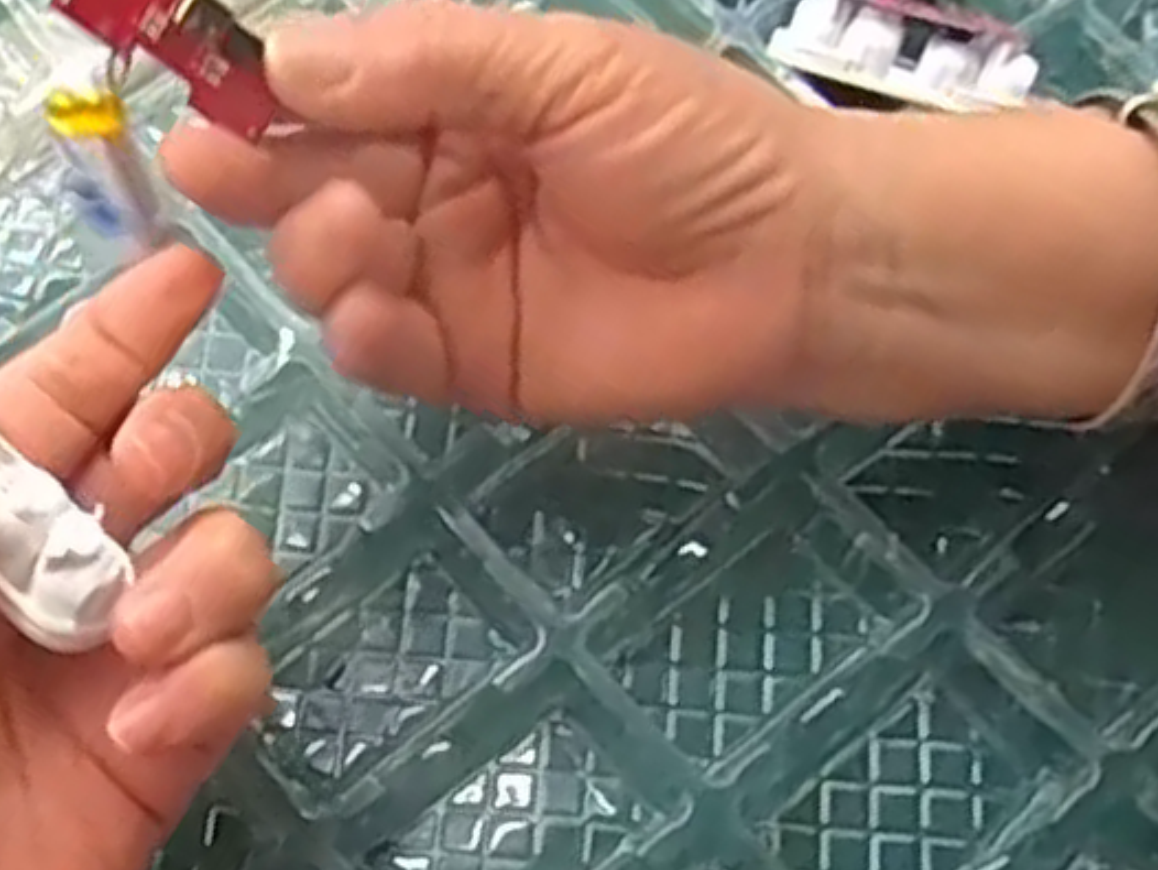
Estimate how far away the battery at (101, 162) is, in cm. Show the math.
Opposite edges: (65, 83), (141, 259)
True span ≈ 3.4 cm
Span in pixels = √((141 − 65)² + (259 − 83)²) = 192 px
Focal length ≈ 1490 px
Depth = focal length × true span ÷ span in pixels = 1490 × 3.4 ÷ 192 = 26.4 cm
